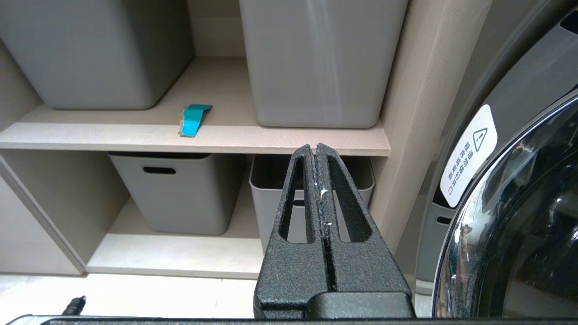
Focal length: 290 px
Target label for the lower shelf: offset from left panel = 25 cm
Operator: What's the depth to the wrapper near x=193, y=119? I need it in inches.
Robot: 21.9 inches.
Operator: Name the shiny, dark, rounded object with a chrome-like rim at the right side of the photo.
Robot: A washing machine door
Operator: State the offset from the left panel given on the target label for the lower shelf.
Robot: The offset given is 25 cm.
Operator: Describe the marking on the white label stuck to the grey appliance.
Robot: It has a triangular warning symbol and lines of dark printed text.
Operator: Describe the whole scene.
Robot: A black gripper points toward a light-coloured shelving unit holding several grey bins on two levels. A small blue item lies near the front edge of the upper shelf. On the right is part of an appliance with a shiny round door.
